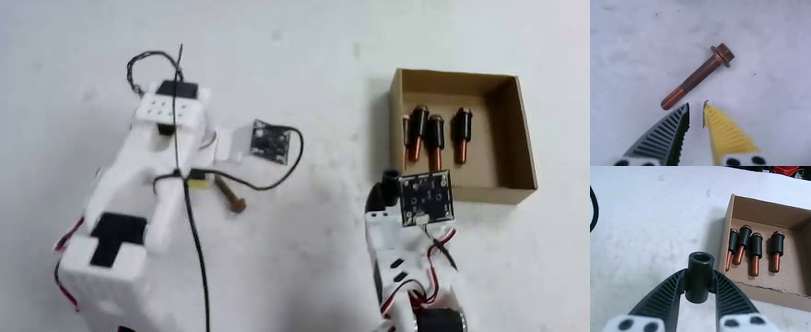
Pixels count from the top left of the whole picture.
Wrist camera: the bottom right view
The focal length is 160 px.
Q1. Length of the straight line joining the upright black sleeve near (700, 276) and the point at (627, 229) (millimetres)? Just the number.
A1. 193

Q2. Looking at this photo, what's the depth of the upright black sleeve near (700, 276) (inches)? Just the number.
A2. 4.8

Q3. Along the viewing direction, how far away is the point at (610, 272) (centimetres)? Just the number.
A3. 21.4

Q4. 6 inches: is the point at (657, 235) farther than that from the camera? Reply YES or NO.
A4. YES.

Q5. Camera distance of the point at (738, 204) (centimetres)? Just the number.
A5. 26.3

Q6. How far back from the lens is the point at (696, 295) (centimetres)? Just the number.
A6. 12.8

